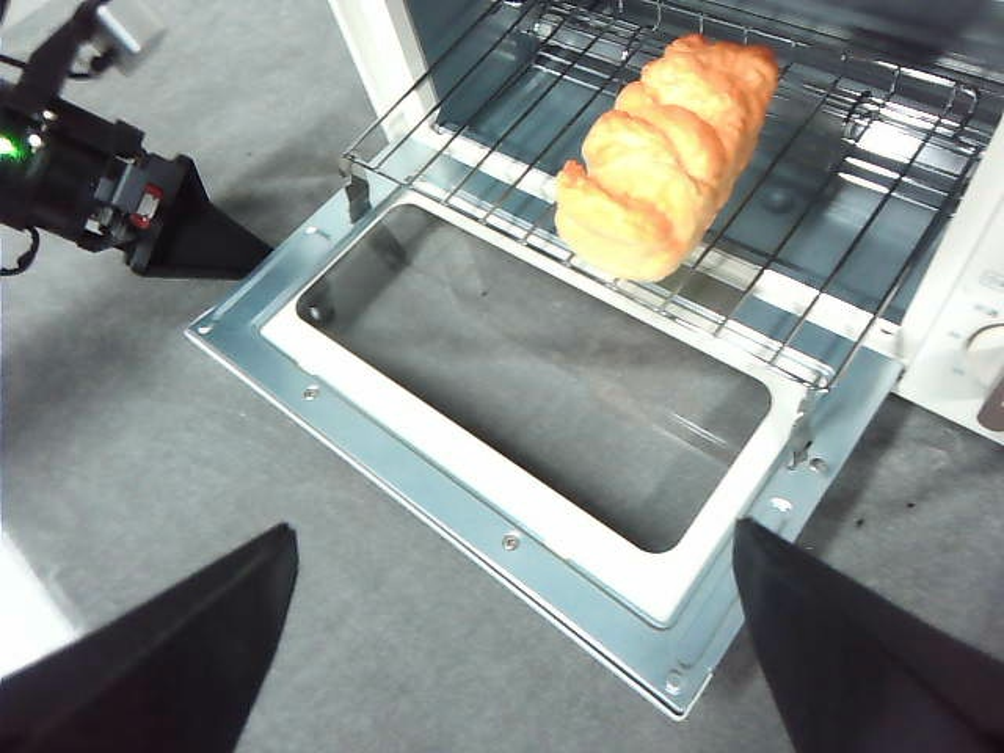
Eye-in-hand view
Longest side of the bread at column 667, row 152 — how long? -> roughly 4.3 inches
depth from camera for the bread at column 667, row 152 -> roughly 10.4 inches
Grasp planning: width of the bread at column 667, row 152? -> roughly 2.2 inches
Depth to the oven at column 581, row 422, please. -> roughly 13.4 inches
